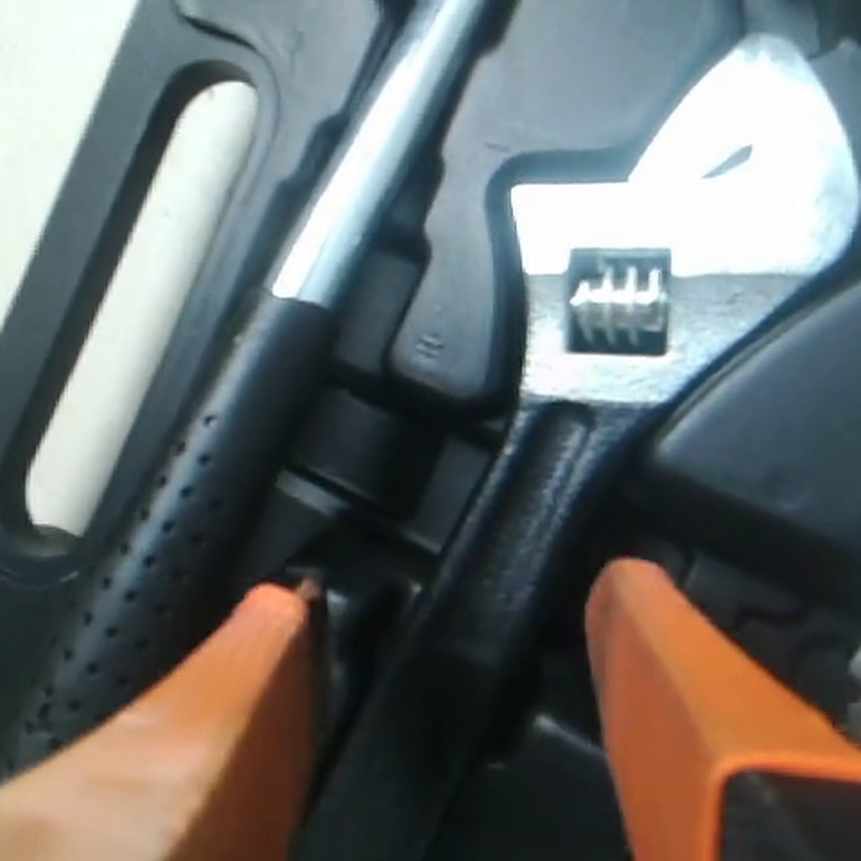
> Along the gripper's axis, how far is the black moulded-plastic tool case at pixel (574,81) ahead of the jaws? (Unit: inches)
1.9 inches.
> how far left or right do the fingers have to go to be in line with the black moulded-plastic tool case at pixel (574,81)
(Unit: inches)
Right: 0.7 inches.
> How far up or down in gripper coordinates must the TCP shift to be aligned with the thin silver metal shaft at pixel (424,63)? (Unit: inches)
Up: 2.8 inches.
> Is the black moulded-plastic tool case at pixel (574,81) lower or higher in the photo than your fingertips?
Higher.
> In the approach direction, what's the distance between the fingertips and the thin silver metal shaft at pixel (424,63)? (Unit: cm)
5.6 centimeters.
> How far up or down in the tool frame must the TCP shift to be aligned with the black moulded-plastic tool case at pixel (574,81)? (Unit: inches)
Up: 2.7 inches.
